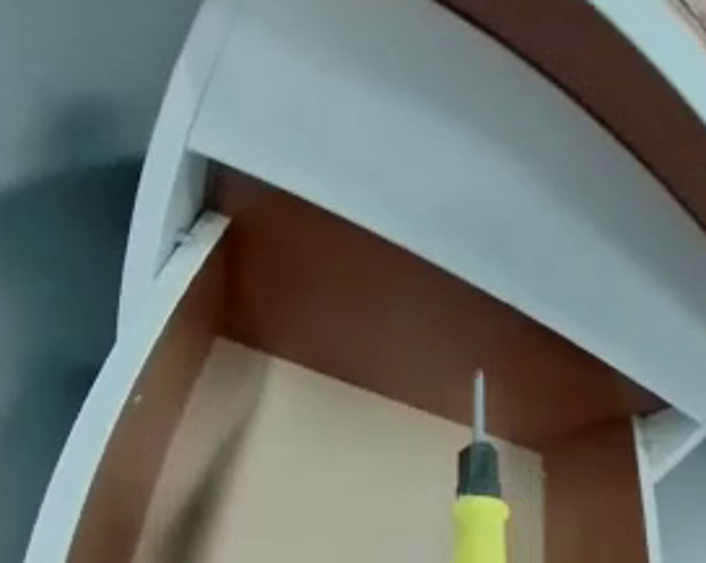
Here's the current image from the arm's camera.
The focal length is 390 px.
Compute the depth of the surface at (159, 229) in camera coordinates. (in centimetres) Digits only.
Answer: 14.7
Is the gap between the camera and the yellow screwdriver near (473, 551) smaller than 5.1 cm? (Y/N)
Answer: N
How far back from the lens is the surface at (304, 455)? (in centimetres) Digits only.
Answer: 21.5
Distance of the open drawer near (263, 512) relative to the yellow screwdriver near (473, 551)? (in centimetres) Digits only.
Answer: 13.7
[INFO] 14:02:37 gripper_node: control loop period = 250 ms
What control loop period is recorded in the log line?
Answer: The recorded control loop period is 250 ms.
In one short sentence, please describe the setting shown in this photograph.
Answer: The view looks down into an open drawer with brown inner sides and a pale base.
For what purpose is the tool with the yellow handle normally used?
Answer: Turning screws
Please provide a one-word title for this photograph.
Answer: Screwdriver
